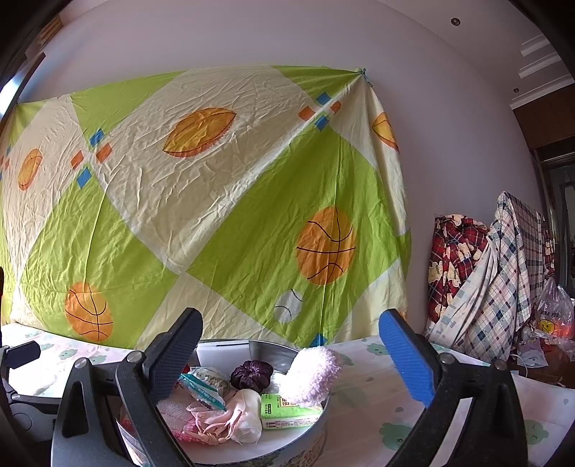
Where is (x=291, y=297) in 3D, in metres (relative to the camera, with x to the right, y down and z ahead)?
(0.003, 0.104, 0.446)

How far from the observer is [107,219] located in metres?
0.33

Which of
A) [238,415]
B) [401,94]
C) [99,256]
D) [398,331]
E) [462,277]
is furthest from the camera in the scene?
[401,94]

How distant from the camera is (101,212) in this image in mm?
323

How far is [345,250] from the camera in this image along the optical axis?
18.67 inches

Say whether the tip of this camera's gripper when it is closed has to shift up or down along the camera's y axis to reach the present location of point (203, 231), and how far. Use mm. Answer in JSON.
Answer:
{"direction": "up", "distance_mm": 66}

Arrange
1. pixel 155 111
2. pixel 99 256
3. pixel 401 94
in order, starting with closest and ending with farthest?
pixel 99 256
pixel 155 111
pixel 401 94

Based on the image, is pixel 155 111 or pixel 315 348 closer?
pixel 315 348

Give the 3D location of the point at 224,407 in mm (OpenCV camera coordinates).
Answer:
(-73, 179, 192)

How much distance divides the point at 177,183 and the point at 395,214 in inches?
19.10

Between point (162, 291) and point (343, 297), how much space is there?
1.237 ft

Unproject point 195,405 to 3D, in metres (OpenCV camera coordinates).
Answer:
(-0.108, 0.180, 0.187)

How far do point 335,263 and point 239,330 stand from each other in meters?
0.25

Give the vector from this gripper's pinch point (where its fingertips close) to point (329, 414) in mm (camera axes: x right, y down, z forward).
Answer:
(50, 178, 92)

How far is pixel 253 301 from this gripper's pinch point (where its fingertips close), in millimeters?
323

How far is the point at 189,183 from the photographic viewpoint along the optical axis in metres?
0.38

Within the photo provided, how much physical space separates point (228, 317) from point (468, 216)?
0.86m

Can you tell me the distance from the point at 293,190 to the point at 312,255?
142 millimetres

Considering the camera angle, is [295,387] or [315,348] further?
[315,348]

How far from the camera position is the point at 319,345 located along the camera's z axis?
0.46 meters

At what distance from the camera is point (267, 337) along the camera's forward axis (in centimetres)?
43.3

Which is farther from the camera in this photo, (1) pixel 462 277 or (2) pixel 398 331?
(1) pixel 462 277

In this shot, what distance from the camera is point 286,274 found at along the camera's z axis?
447 millimetres

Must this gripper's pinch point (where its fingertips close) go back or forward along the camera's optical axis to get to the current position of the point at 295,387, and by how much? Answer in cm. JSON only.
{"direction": "forward", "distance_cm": 5.9}

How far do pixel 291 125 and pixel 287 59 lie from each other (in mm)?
261

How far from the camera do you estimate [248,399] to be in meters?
0.21

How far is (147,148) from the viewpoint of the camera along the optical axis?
353 millimetres
